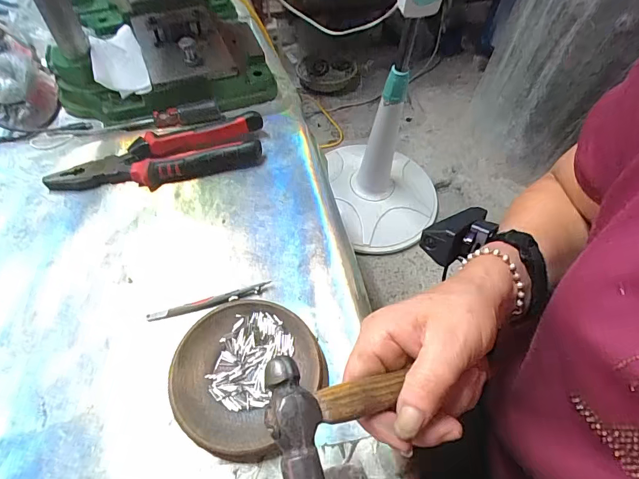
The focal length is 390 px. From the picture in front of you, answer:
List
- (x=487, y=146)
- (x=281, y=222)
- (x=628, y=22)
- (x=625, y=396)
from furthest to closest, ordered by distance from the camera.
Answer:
(x=487, y=146) → (x=628, y=22) → (x=281, y=222) → (x=625, y=396)

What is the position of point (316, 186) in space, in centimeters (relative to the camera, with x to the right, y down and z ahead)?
(-0.3, -5.7, 41.8)

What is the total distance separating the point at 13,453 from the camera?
27.7 cm

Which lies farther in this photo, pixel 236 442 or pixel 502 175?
pixel 502 175

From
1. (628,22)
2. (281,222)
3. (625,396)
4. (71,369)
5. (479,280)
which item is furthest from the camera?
(628,22)

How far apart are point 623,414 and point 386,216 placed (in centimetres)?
82.5

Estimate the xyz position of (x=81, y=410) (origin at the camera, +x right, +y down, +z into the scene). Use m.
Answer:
(-0.178, 0.128, 0.294)

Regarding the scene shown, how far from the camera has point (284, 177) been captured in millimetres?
427

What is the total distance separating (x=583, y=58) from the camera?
846mm

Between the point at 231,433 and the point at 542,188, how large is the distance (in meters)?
0.332

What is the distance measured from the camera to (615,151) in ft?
0.840

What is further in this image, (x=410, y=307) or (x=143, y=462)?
(x=143, y=462)

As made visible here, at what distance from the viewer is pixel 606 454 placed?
227 mm

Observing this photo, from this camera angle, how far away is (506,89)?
1046mm

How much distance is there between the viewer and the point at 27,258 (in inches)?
14.36

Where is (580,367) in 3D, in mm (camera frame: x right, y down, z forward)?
(154, 76, 232)

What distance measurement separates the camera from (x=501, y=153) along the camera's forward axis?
3.640 feet

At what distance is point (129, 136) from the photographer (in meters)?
0.451

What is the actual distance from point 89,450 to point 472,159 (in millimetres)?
1163

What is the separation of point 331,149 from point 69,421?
3.371 feet

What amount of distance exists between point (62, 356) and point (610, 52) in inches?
41.25

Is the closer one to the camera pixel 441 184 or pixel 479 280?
pixel 479 280

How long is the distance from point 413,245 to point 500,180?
0.356 metres
